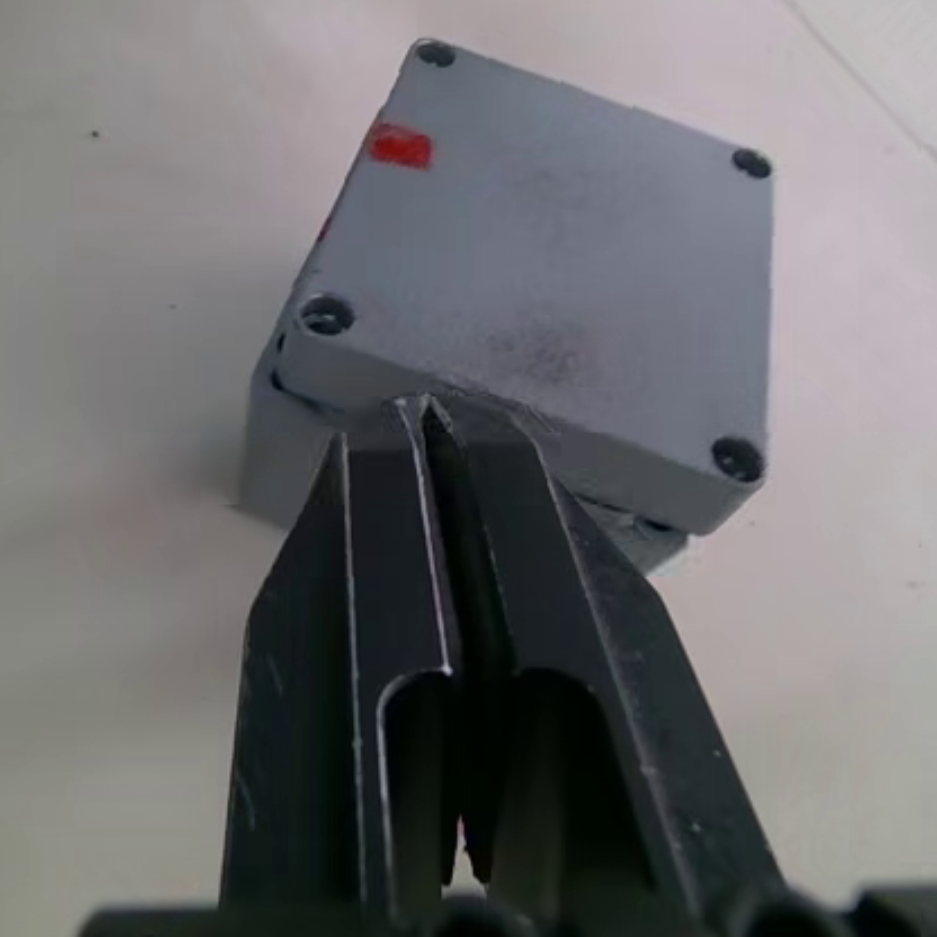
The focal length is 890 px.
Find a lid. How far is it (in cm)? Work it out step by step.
Pixel: (570, 296)
Edge pixels: (337, 206), (766, 357)
Size in the image = sqrt((766 - 337)^2 + (357 - 206)^2) = 455 px
Actual size ≈ 6.7 cm
Distance from the camera = focal length * actual size / size in the image = 890 * 6.7 / 455 = 13.1 cm
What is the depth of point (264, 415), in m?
0.14
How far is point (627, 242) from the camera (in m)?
0.14
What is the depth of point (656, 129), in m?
0.16
